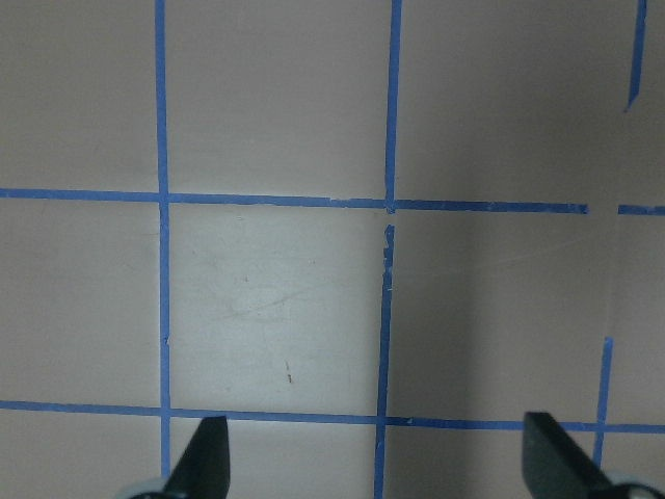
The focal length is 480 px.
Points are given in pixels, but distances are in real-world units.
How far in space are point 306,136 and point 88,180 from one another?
23.5 cm

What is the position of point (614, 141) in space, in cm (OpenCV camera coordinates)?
(28.4, -11.1, 48.9)

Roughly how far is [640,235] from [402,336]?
26.8cm

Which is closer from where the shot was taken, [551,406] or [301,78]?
[301,78]

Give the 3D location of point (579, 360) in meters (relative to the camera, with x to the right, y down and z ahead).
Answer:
(0.262, 0.117, 0.518)

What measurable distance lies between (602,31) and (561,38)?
1.58 inches

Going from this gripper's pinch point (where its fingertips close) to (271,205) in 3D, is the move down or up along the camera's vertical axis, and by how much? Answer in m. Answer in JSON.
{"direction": "up", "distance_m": 0.106}

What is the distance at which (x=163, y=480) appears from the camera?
1.805 ft

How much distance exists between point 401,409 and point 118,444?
32.3cm

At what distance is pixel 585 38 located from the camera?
0.478 m

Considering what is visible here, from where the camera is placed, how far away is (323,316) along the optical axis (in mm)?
521

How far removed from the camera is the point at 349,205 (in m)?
0.506

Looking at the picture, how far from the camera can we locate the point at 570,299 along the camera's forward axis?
51.0 centimetres

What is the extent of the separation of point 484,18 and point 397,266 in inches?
10.38

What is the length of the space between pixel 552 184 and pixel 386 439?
0.326 m

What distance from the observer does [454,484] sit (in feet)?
1.771

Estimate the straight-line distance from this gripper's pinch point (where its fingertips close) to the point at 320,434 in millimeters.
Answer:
406

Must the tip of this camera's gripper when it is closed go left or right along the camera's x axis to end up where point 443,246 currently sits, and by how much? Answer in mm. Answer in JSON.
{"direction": "right", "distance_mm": 101}

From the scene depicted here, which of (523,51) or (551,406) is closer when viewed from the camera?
(523,51)

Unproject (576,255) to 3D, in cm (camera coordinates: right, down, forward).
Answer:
(25.2, 0.4, 50.4)

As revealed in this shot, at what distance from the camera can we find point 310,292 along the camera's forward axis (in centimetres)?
51.8

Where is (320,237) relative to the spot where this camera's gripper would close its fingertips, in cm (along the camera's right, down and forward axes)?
(-2.8, -7.2, 35.0)

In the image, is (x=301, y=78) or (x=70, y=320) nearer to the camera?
(x=301, y=78)

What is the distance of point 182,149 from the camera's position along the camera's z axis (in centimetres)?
50.4

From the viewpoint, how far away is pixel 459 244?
50.7cm
